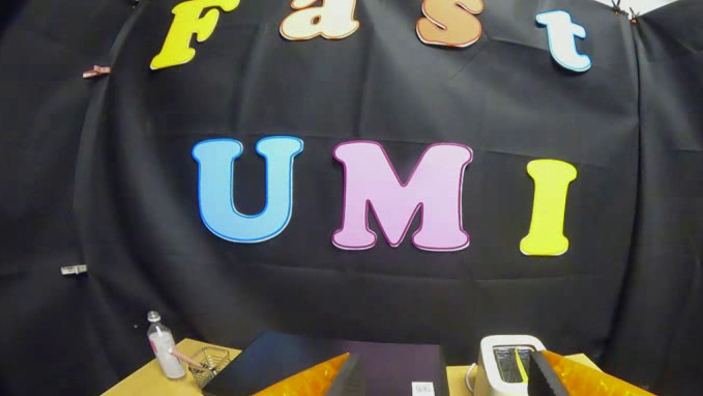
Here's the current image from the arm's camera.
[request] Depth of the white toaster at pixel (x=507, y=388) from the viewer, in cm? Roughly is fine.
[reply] 39 cm.
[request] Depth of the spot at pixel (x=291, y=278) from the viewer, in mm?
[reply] 878 mm.
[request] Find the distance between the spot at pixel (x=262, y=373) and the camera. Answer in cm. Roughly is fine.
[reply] 42 cm.
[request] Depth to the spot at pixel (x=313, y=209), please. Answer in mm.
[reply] 877 mm.
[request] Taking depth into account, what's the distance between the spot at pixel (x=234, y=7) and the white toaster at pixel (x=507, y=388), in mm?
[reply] 1328 mm.
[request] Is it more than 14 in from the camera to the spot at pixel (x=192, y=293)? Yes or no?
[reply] Yes.
